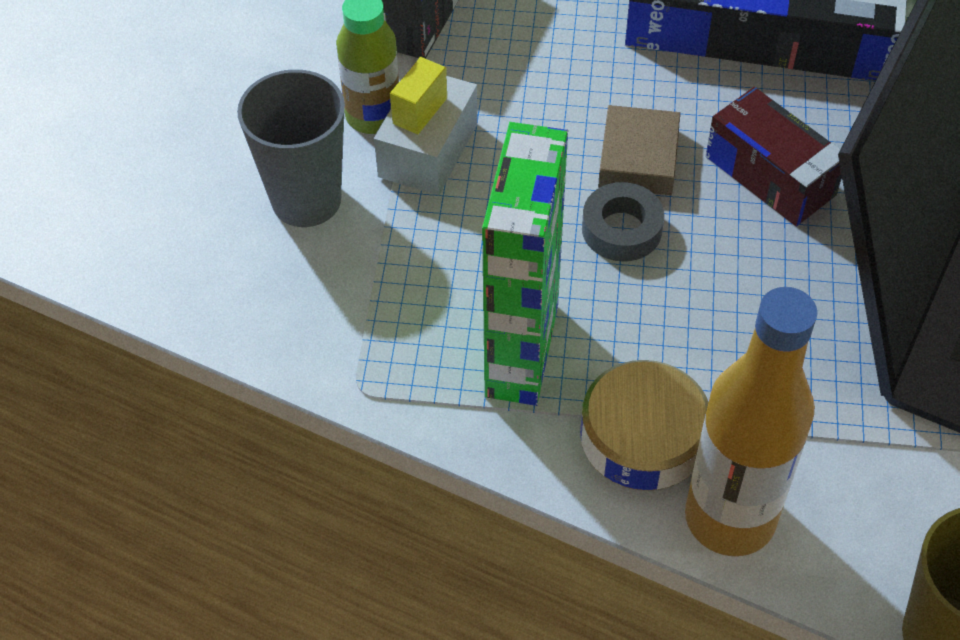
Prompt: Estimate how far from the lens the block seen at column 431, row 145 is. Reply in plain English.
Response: The block seen at column 431, row 145 appears at a camera distance of 42.6 in.

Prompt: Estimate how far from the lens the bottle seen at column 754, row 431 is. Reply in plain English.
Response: The bottle seen at column 754, row 431 appears at a camera distance of 32.3 in.

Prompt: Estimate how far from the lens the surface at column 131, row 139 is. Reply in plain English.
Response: The surface at column 131, row 139 appears at a camera distance of 45.3 in.

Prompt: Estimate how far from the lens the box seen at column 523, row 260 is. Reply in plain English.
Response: The box seen at column 523, row 260 appears at a camera distance of 34.3 in.

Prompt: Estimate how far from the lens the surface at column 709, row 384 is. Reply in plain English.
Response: The surface at column 709, row 384 appears at a camera distance of 39.8 in.

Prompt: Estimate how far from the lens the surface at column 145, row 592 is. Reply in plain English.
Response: The surface at column 145, row 592 appears at a camera distance of 62.4 in.

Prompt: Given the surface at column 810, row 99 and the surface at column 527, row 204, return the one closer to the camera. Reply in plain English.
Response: Of the surface at column 810, row 99 and the surface at column 527, row 204, nearest the camera position is the surface at column 527, row 204.

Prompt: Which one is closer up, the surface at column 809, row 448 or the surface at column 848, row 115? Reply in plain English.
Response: Comparing the surface at column 809, row 448 with the surface at column 848, row 115, the nearer to the camera is the surface at column 809, row 448.

